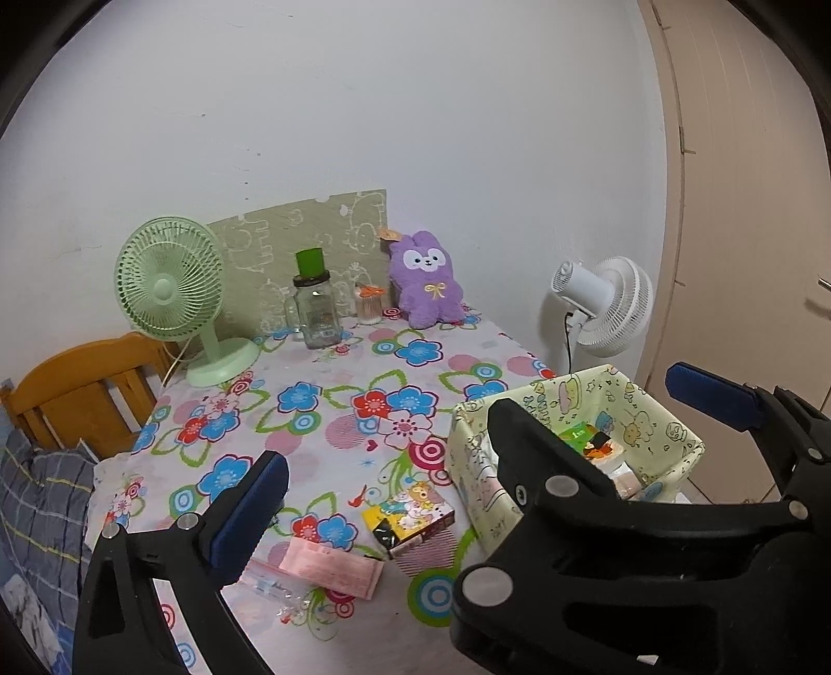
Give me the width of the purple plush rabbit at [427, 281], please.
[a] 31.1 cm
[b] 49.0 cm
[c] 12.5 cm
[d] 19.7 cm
[c]

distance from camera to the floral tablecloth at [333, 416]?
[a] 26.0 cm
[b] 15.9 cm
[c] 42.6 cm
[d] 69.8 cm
[c]

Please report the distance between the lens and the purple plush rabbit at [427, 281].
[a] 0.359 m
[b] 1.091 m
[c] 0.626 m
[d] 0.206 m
[c]

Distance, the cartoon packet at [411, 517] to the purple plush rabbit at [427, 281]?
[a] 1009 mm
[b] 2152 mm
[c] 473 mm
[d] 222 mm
[c]

